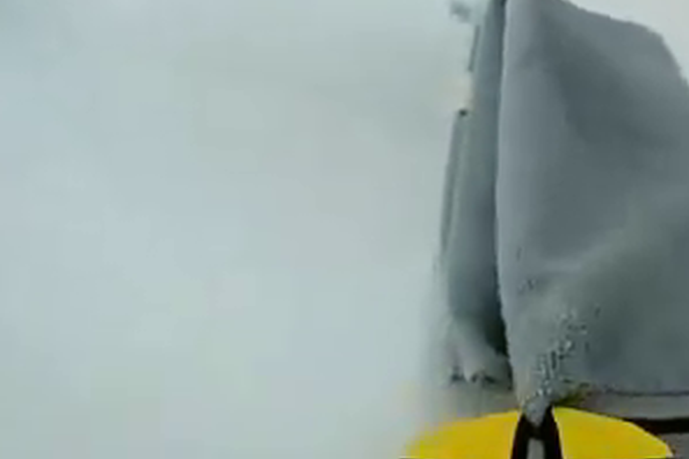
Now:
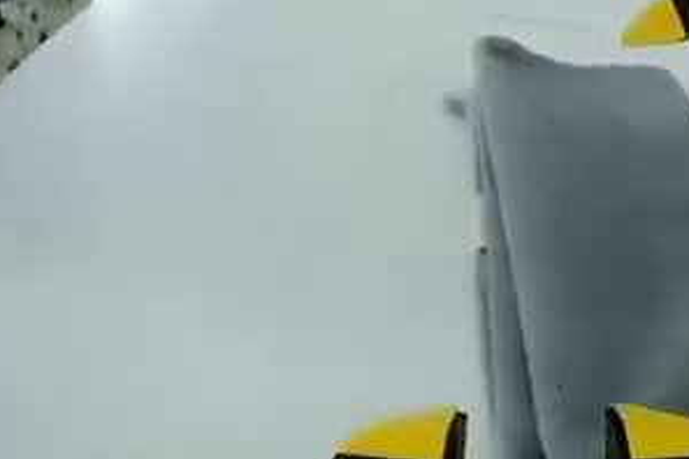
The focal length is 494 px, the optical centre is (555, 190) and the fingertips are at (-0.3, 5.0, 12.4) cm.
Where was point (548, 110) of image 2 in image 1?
[548, 25]
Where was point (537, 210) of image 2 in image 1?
[524, 99]
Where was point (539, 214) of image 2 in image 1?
[526, 103]
